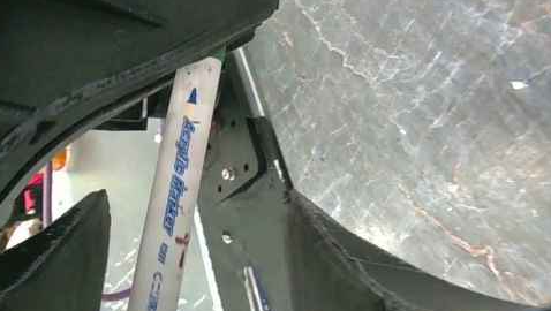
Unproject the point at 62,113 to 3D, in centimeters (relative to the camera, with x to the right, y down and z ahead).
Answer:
(-5.2, -1.0, 11.6)

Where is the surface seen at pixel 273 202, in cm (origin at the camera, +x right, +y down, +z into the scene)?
(-0.3, 3.5, 37.8)

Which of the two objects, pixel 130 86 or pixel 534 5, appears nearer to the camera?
pixel 130 86

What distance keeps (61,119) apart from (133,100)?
27 mm

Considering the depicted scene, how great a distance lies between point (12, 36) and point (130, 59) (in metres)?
0.031

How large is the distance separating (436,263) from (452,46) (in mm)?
114

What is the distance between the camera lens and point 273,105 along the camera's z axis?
38.2 cm

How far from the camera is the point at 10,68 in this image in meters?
0.117

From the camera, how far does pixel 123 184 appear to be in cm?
59.0

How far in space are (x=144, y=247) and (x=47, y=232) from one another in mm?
33

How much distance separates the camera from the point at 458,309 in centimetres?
6.8

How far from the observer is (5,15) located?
0.387 ft

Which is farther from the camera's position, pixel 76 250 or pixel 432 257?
pixel 432 257

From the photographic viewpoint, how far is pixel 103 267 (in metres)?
0.131

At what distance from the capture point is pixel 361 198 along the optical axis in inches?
12.46

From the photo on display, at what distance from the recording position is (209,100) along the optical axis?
143mm

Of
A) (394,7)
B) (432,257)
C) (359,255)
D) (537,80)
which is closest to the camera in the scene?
(359,255)

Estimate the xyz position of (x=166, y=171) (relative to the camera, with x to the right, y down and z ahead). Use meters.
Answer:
(-0.031, 0.004, 0.137)

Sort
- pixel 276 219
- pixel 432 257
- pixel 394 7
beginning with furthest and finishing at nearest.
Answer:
pixel 276 219
pixel 394 7
pixel 432 257

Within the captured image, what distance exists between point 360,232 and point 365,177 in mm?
34

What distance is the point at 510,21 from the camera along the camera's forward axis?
0.827ft

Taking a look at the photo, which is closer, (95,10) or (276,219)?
(95,10)

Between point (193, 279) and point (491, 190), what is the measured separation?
28.8cm
